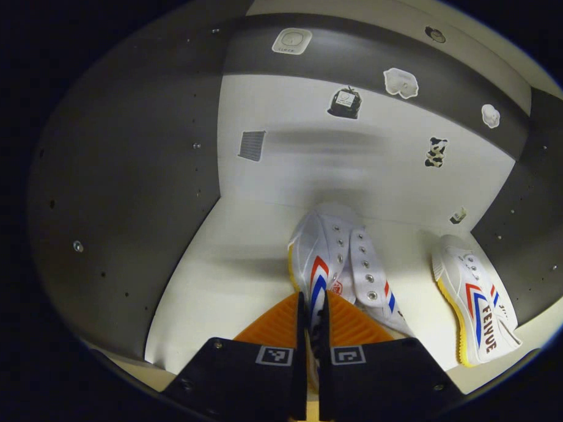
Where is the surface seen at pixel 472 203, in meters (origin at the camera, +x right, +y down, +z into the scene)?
(0.331, -0.018, 0.220)

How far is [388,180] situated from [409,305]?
18.7cm

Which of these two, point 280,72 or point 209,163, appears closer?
point 280,72

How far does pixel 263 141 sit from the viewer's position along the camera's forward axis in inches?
9.08

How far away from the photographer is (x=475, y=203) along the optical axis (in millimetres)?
219

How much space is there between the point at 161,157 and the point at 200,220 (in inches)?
4.60

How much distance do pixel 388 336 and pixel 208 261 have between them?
0.604 ft

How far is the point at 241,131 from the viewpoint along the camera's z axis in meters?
0.225

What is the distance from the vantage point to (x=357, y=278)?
0.135 metres

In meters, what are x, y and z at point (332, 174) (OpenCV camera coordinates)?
(0.066, -0.054, 0.246)

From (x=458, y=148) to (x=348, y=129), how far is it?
0.549 feet

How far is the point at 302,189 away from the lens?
0.878 ft

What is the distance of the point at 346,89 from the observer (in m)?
0.170

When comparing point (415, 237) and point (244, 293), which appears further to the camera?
point (415, 237)

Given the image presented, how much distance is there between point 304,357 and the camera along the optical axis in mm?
62

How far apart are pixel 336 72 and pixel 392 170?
0.528 feet

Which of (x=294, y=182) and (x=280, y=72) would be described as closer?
(x=280, y=72)

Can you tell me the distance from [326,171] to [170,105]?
0.660ft

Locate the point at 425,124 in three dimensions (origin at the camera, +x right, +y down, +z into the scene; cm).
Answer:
(17.1, -12.5, 17.1)

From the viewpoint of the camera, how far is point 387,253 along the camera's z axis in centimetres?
22.5

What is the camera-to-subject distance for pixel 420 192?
0.235m
